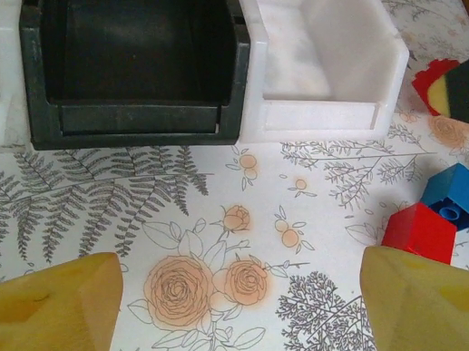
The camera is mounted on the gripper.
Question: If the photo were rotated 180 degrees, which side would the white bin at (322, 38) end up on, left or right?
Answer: left

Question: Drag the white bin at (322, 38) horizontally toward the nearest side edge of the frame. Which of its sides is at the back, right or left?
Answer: left

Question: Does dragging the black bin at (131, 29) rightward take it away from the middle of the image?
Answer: no

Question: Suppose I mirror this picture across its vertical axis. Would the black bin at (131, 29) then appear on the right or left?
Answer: right

